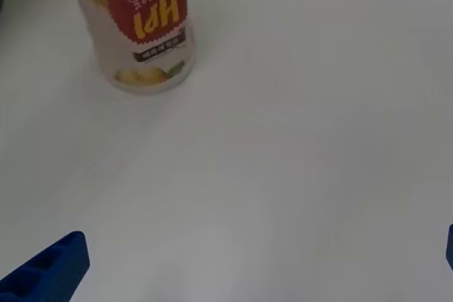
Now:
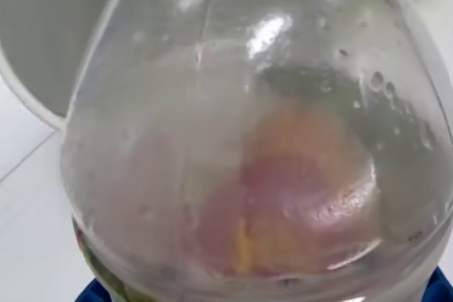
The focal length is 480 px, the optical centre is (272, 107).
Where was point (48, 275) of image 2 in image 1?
out of view
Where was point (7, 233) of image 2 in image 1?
out of view
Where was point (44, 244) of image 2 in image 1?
out of view
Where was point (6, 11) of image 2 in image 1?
out of view
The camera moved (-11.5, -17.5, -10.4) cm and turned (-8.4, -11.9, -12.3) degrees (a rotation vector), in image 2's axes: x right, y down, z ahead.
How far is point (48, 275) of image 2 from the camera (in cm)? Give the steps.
Same point in image 1: out of view, so can't triangulate
Depth by eye: about 42.3 cm
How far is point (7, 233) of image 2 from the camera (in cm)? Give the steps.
Same point in image 1: out of view, so can't triangulate
Depth by eye: about 43.5 cm
